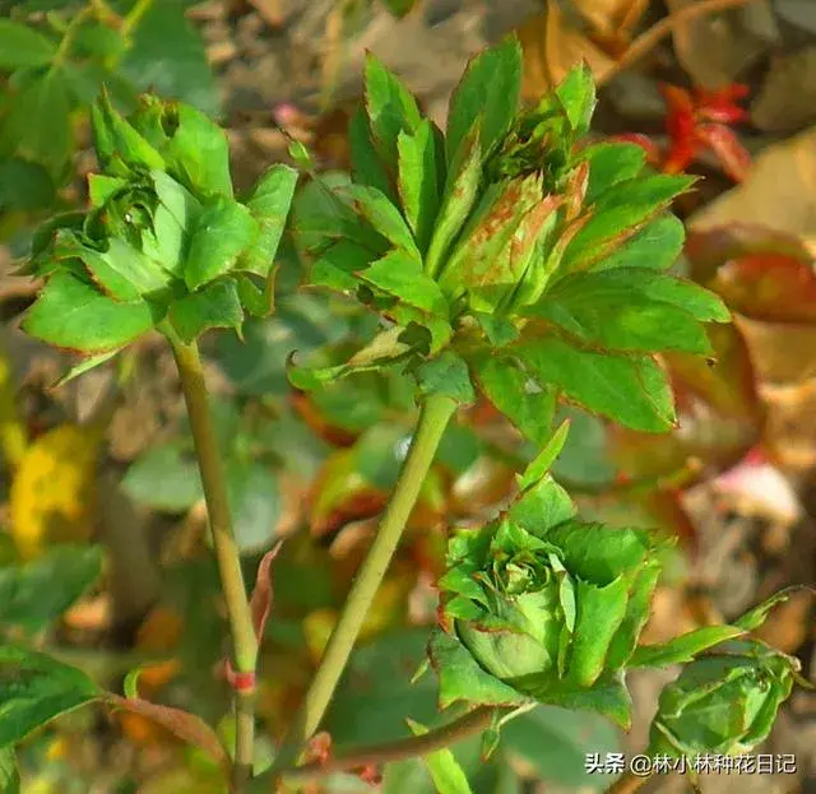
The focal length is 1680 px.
Q1. How wide is the green rosette of leaves located at x=508, y=249, for grasping purposes? [cm] Round it.
A1. Approx. 5cm.

Q2. Determine the physical width of the green leaf located at x=633, y=311. [cm] Round it.
A2. Approx. 1cm.

Q3. How far from the green leaf located at x=633, y=311 is the green rosette of leaves located at x=508, y=249? [cm] Round it.
A3. Approx. 2cm.

Q4. Tell me how far into the scene the thick green stem located at x=367, y=576 sits, measured from the camera. [cm] Round it.
A4. Approx. 24cm.

Q5. distance from camera to the green flower bud located at x=723, y=702? [cm] Round it.
A5. Approx. 23cm.

